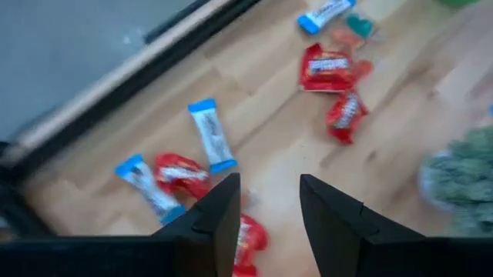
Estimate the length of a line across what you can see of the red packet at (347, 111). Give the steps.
Physical size ≈ 6.5 cm
Opposite edges: (335, 136), (357, 94)
Size in the image = √((357 − 335)² + (136 − 94)²) = 47 px
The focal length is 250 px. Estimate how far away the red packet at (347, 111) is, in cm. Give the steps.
Distance = focal length × physical size / size in the image = 250 × 6.5 / 47 = 34.6 cm
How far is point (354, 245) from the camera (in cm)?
6.3
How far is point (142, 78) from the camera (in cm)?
31.3
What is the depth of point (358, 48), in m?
0.37
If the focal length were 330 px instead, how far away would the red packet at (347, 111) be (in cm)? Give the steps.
Distance = focal length × physical size / size in the image = 330 × 6.5 / 47 = 45.6 cm
